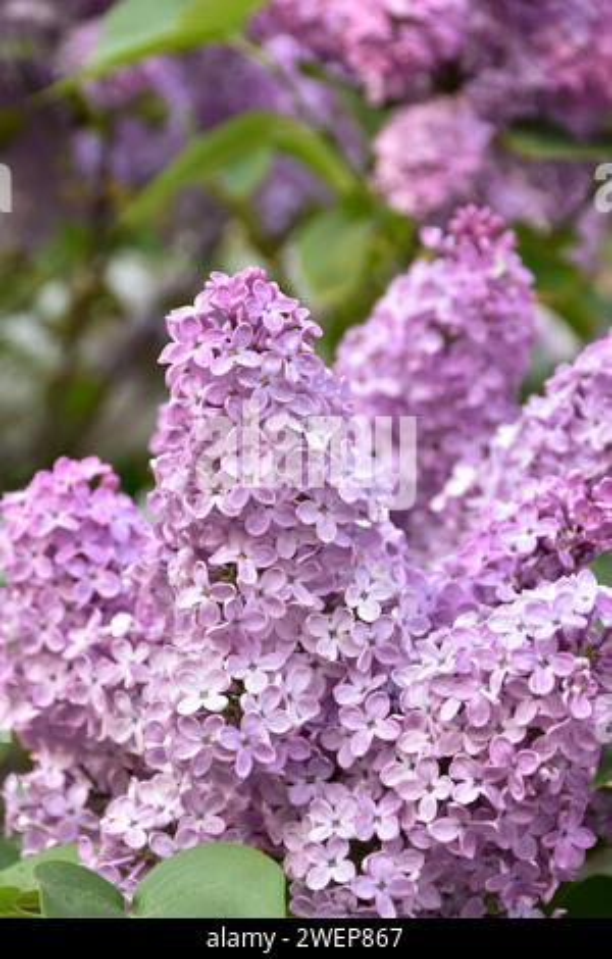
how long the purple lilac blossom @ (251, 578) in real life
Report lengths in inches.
My estimate is 5.2 inches.

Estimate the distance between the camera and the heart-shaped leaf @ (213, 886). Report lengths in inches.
Depth: 26.3 inches.

